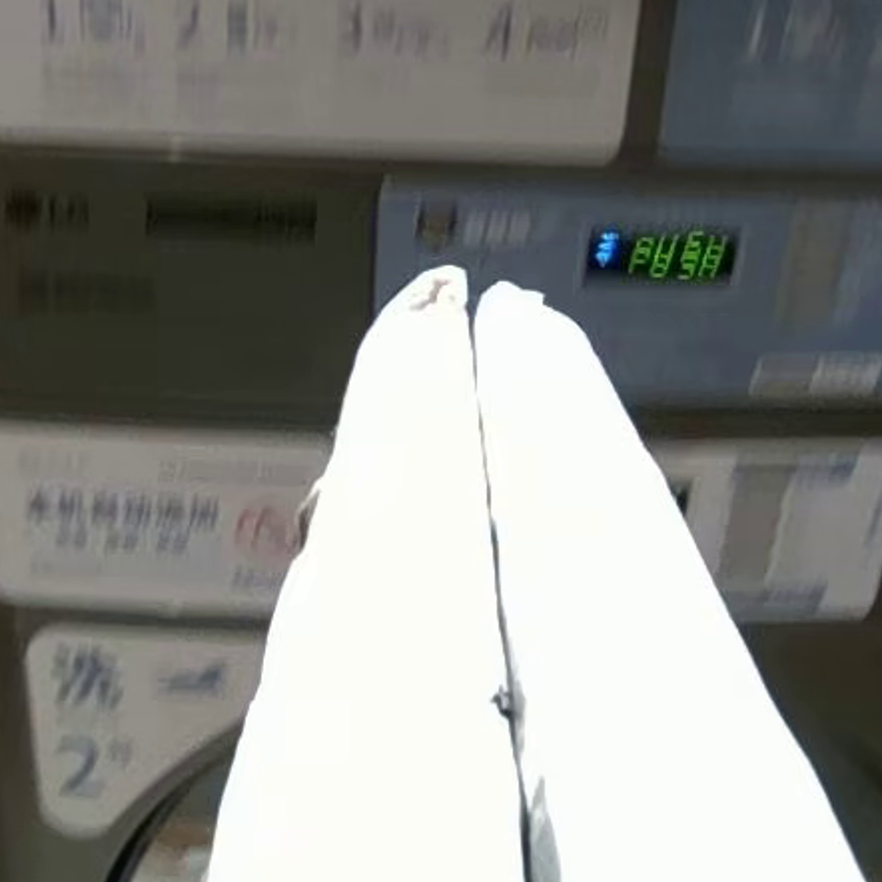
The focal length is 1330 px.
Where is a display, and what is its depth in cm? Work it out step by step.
Location: (681, 254)
Edge pixels: (587, 255), (737, 255)
Size in pixels = 737 - 587 = 150 px
True size ~ 7.0 cm
Distance from the camera = focal length * true size / size in pixels = 1330 * 7.0 / 150 = 62.1 cm
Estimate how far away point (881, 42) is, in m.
0.574
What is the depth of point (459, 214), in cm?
60.3
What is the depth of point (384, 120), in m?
0.581
